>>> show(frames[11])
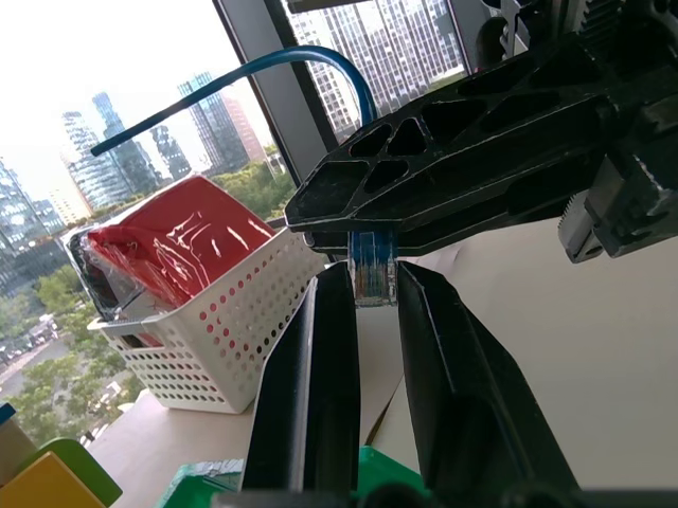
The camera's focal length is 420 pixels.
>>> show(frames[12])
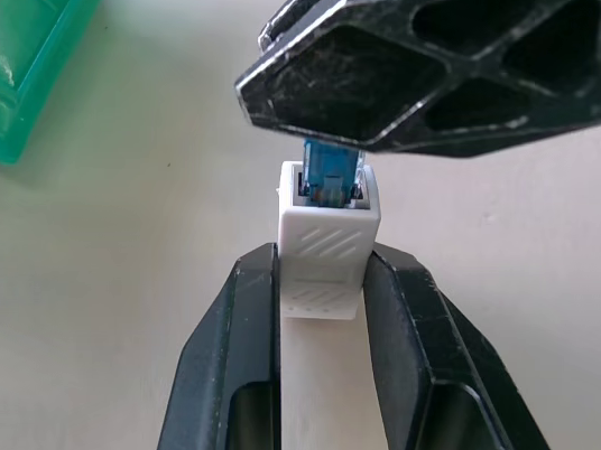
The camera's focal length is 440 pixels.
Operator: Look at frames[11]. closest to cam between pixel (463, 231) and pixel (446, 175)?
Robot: Pixel (446, 175).
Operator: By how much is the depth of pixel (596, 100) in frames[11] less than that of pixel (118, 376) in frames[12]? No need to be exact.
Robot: 24 mm.
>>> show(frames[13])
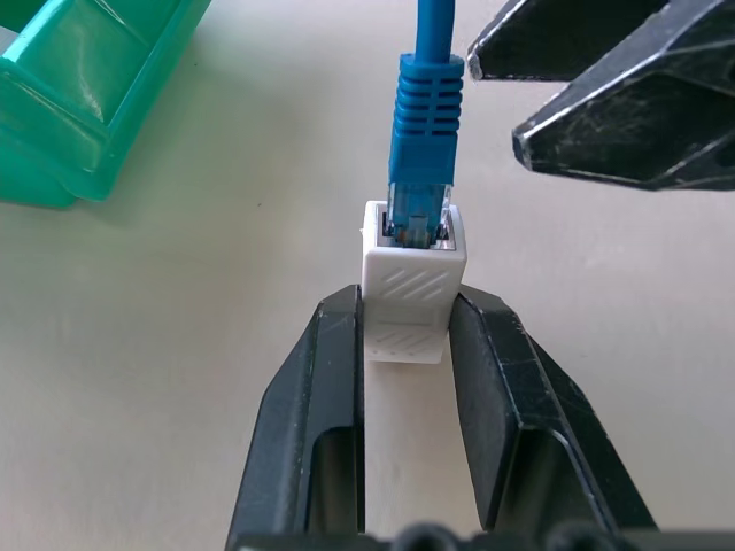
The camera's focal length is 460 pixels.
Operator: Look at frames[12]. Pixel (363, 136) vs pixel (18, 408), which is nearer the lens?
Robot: Pixel (363, 136).
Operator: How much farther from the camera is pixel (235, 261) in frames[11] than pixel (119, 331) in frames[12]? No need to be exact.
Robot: 388 mm.
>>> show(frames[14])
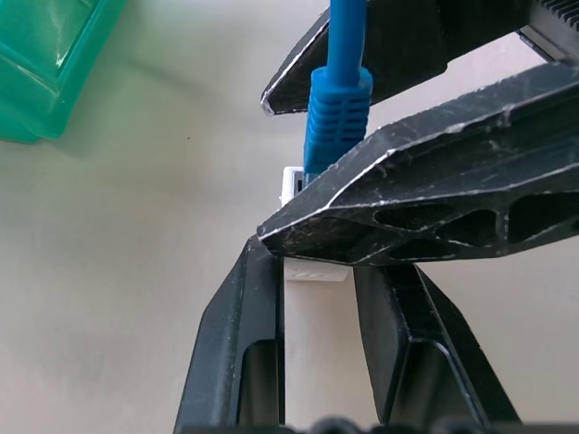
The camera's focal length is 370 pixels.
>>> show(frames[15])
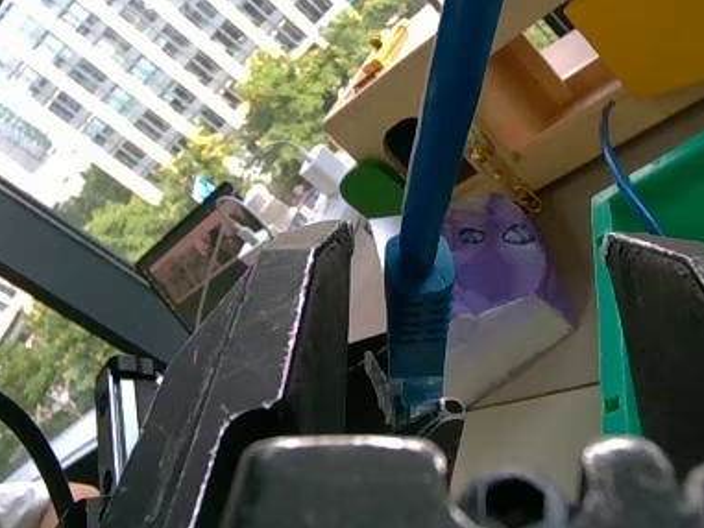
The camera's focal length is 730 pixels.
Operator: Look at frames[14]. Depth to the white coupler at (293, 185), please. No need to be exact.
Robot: 91 mm.
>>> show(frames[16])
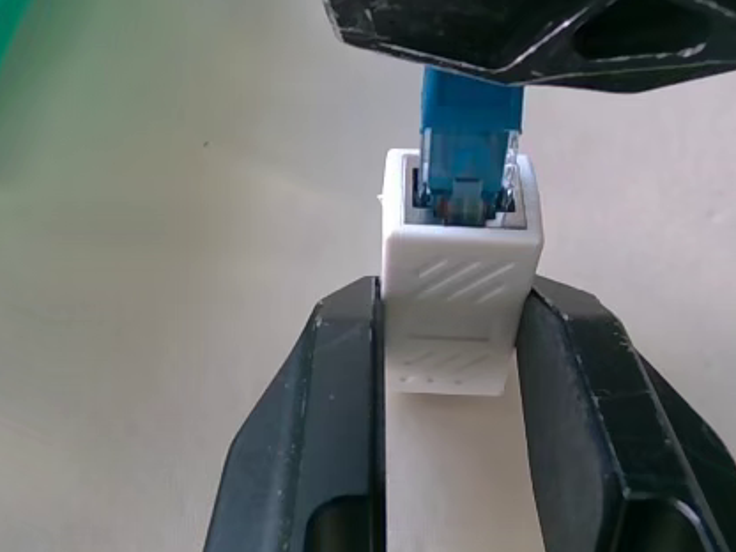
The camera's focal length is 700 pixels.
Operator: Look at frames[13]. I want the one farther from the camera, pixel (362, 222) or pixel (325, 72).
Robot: Pixel (325, 72).
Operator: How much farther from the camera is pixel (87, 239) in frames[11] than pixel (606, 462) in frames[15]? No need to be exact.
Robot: 394 mm.
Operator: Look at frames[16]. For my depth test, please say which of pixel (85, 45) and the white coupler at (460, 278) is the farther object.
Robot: Pixel (85, 45).
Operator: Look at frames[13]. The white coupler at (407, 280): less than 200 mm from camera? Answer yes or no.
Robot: Yes.
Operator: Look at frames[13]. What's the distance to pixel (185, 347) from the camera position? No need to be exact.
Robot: 112 mm.
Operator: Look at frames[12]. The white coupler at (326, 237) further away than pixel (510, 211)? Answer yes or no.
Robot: No.
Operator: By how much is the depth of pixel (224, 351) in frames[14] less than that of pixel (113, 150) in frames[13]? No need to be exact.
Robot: 50 mm.
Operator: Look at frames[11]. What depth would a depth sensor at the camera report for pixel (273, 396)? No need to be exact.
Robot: 62 mm.
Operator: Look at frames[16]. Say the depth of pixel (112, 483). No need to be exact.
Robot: 108 mm.
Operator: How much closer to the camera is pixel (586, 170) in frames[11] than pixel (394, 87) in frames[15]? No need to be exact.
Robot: 449 mm.
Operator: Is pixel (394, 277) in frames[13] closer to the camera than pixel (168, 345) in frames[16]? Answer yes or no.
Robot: Yes.
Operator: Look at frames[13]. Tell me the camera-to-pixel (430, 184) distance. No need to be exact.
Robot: 79 mm.
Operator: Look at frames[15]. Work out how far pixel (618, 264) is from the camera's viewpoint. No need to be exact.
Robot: 106 mm.
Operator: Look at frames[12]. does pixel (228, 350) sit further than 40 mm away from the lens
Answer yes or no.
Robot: Yes.
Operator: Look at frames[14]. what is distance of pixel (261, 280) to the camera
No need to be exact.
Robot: 72 mm.
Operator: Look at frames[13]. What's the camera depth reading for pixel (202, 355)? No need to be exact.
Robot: 111 mm.
